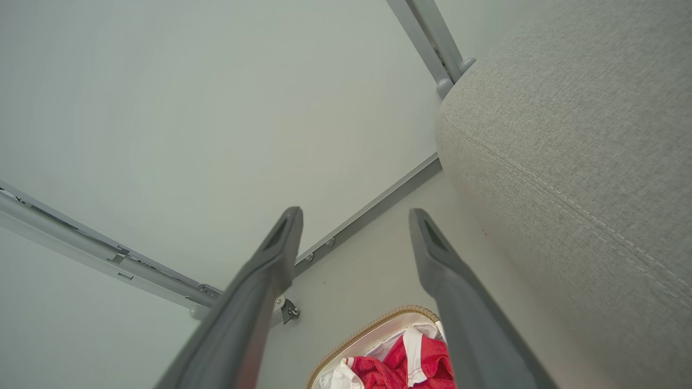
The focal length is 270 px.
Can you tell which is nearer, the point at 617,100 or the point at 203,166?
the point at 617,100

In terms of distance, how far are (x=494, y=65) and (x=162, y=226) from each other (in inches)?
34.12

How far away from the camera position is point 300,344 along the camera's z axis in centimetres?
75.6

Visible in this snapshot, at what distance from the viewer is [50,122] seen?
55.8 centimetres

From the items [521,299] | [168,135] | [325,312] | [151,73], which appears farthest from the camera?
[325,312]

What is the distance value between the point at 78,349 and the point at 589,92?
0.926m

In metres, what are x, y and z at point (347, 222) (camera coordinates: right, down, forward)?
(0.005, 0.088, 0.834)

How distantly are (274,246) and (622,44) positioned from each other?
314 millimetres

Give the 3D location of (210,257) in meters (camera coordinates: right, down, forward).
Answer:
(-0.432, 0.200, 0.836)

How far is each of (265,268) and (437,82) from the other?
2.217 feet

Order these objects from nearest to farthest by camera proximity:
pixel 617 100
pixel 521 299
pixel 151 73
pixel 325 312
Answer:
1. pixel 617 100
2. pixel 521 299
3. pixel 151 73
4. pixel 325 312

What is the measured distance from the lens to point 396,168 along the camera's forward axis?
74.9 centimetres

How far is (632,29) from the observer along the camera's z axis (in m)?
0.204

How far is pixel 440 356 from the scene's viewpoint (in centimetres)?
36.9

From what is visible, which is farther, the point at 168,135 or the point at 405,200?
the point at 405,200

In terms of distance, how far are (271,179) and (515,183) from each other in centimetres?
59.5

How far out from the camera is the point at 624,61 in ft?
0.646

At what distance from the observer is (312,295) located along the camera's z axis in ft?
2.790

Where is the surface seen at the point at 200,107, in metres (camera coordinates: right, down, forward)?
(-0.332, -0.200, 0.597)

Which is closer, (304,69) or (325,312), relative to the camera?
(304,69)

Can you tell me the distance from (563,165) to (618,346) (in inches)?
5.58

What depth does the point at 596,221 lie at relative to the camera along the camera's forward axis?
0.179 m

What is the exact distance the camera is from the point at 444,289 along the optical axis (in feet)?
0.253
